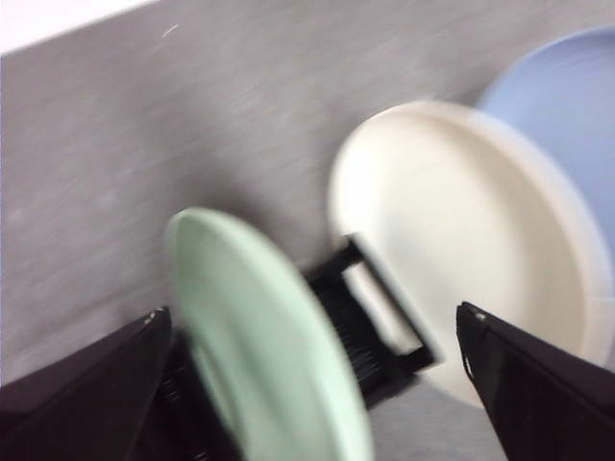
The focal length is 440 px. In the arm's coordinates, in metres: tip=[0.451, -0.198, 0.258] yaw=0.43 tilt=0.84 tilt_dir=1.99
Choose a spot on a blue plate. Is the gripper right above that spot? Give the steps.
Blue plate: at (567, 115)
Spot straight below the gripper: (314, 359)
Error right in the image ≈ 0.196 m
Error up in the image ≈ 0.196 m
Image right, in the arm's axes = (cos(yaw), sin(yaw)) = (cos(0.43), sin(0.43)) = (0.909, 0.417)
Image up, in the arm's axes = (-sin(yaw), cos(yaw)) = (-0.417, 0.909)
Move = error right × image right + error up × image up = 0.196 × (0.909, 0.417) + 0.196 × (-0.417, 0.909) = (0.096, 0.260) m
Target = tip + move = (0.451, -0.198) + (0.096, 0.260) = (0.547, 0.062) m
Length of the move = √(0.096² + 0.260²) = 0.277 m
Lined up (within 0.02 m)? 0.277 ≥ 0.02, so no
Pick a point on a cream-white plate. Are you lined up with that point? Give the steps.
Cream-white plate: at (461, 241)
Spot straight below the gripper: (314, 359)
Error right in the image ≈ 0.096 m
Error up in the image ≈ 0.088 m
Image right, in the arm's axes = (cos(yaw), sin(yaw)) = (cos(0.43), sin(0.43)) = (0.909, 0.417)
Image up, in the arm's axes = (-sin(yaw), cos(yaw)) = (-0.417, 0.909)
Move = error right × image right + error up × image up = 0.096 × (0.909, 0.417) + 0.088 × (-0.417, 0.909) = (0.051, 0.120) m
Target = tip + move = (0.451, -0.198) + (0.051, 0.120) = (0.502, -0.078) m
Length of the move = √(0.051² + 0.120²) = 0.130 m
Lined up (within 0.02 m)? 0.130 ≥ 0.02, so no
